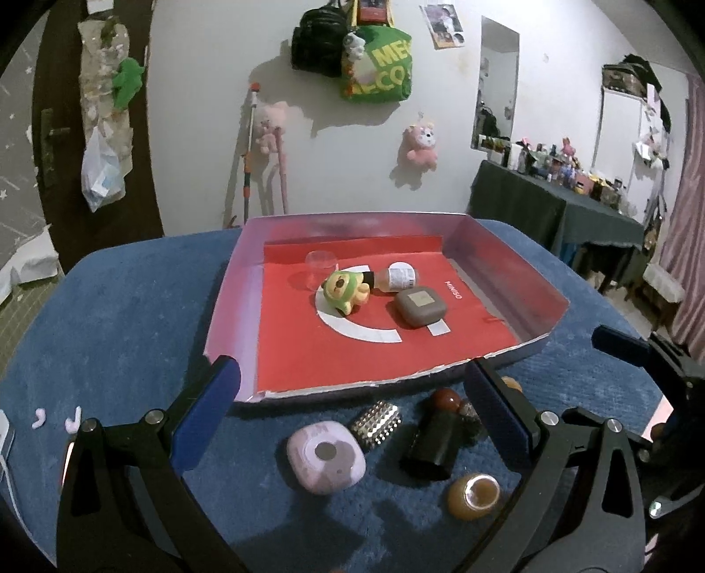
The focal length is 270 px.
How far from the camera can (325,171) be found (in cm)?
129.9

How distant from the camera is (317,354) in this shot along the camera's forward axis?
0.239 m

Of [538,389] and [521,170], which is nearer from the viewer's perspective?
[538,389]

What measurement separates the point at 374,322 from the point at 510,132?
1677 mm

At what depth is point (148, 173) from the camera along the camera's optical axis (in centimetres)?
104.9

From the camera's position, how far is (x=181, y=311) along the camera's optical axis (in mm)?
270

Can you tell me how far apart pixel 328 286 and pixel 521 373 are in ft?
0.721

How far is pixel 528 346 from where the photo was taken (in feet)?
0.683

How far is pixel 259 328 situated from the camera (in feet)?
0.852

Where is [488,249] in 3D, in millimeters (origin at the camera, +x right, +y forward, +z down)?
(188, 333, -43)

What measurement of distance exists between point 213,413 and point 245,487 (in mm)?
110

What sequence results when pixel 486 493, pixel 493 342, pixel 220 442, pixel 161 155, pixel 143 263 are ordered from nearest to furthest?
pixel 486 493, pixel 220 442, pixel 493 342, pixel 143 263, pixel 161 155

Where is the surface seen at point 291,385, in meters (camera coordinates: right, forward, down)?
(-0.047, 0.206, 0.085)

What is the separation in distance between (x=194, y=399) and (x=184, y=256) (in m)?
0.372

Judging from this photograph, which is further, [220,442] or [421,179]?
[421,179]

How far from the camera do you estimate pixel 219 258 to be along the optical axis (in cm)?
36.9

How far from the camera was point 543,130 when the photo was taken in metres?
1.258
